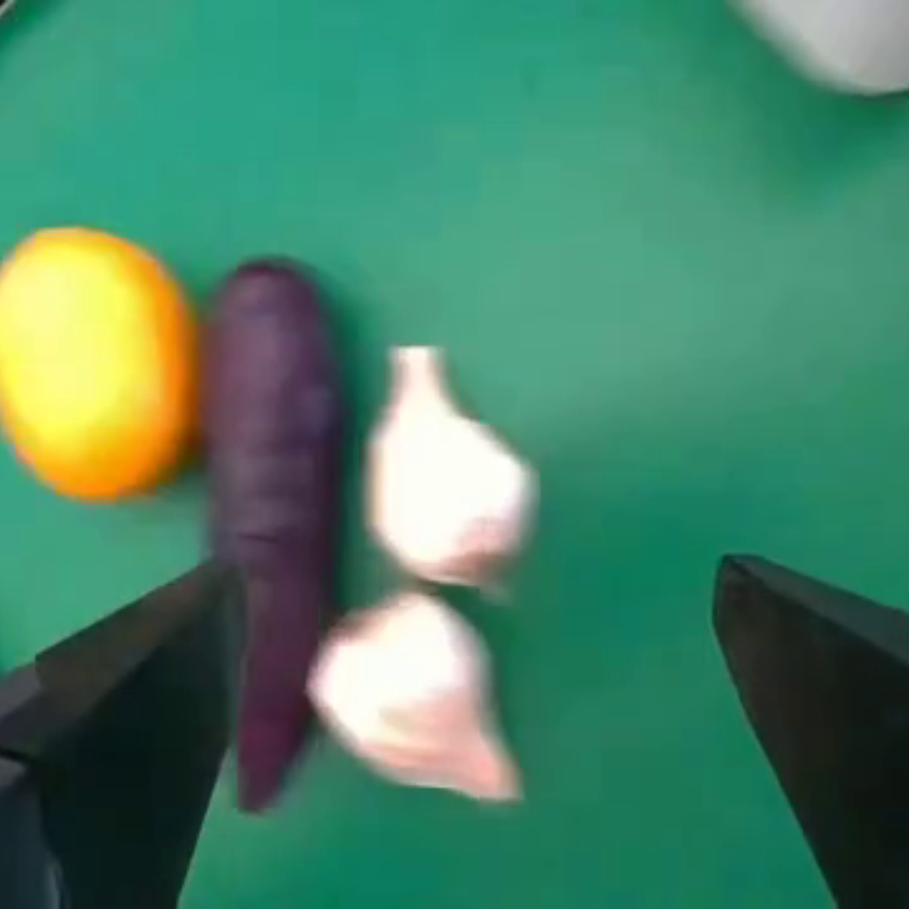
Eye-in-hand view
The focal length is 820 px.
> Which half of the photo should I crop off to keep the purple eggplant at pixel 273,516, left or right?
Right
> Making a two-panel strip of the purple eggplant at pixel 273,516 and the orange fruit at pixel 87,359 arranged as they are in the photo, which panel goes on the right, the orange fruit at pixel 87,359 or the purple eggplant at pixel 273,516?
The purple eggplant
> Which side should I shove the orange fruit at pixel 87,359 from, right or left, so it slides out of the frame across the closer side edge?
Right
> Which of the orange fruit at pixel 87,359 or the purple eggplant at pixel 273,516 survives longer if the picture is cropped upward from its bottom?
The orange fruit
